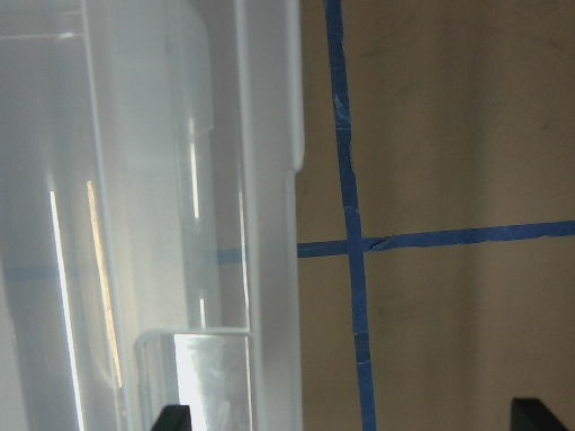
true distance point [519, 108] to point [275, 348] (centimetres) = 24.2
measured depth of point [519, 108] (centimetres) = 31.8
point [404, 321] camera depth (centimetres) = 35.2
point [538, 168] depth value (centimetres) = 32.4
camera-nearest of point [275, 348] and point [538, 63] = point [275, 348]
